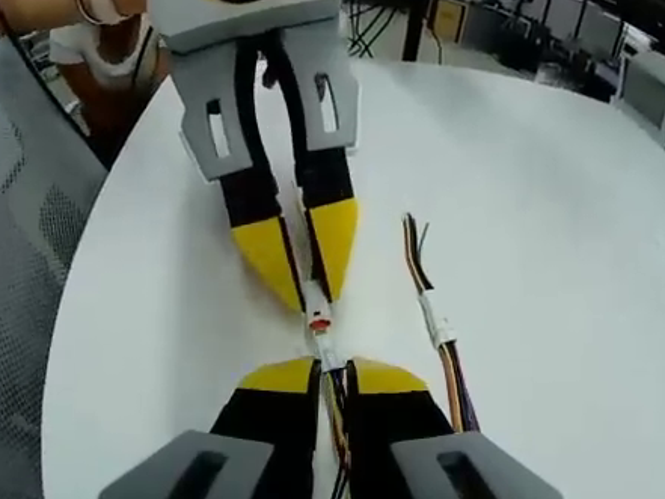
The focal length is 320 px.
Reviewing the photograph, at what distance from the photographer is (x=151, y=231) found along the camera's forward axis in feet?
0.644

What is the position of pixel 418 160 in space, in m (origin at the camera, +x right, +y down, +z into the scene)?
(0.079, -0.080, 0.274)

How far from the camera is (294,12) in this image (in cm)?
9.5

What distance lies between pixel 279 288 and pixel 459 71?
21.70 inches

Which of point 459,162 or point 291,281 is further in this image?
point 459,162

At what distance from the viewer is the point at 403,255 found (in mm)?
201

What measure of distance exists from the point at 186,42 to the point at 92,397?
180 millimetres

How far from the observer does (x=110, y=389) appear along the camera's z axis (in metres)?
0.126

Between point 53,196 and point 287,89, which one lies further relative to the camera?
point 53,196

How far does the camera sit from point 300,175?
13.2 cm

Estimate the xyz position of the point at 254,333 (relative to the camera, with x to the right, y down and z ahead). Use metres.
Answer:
(-0.041, 0.045, 0.160)

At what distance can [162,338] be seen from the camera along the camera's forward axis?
0.494 ft

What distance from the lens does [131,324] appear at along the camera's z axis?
0.498ft

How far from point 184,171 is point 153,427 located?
0.200m

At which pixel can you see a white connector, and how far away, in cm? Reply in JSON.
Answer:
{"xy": [433, 315], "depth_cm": 16.7}

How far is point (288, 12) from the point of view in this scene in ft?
0.310

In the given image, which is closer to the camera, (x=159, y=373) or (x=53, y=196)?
(x=159, y=373)

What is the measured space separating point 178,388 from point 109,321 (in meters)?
0.062

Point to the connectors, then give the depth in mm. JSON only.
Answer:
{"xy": [318, 311], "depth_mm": 146}
